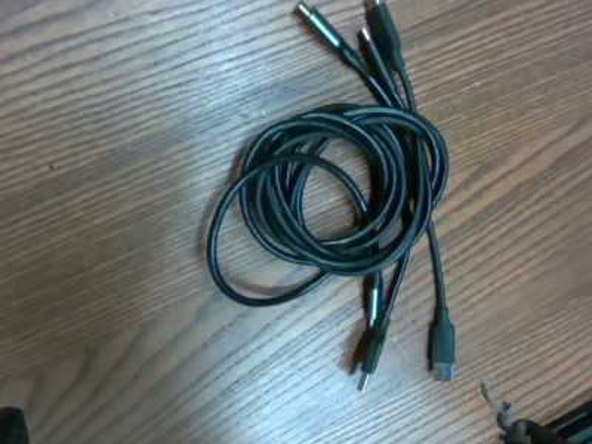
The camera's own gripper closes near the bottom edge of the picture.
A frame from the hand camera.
my fingertips and the small plug at (441,330), less than 10 cm apart? Return a boolean.
False
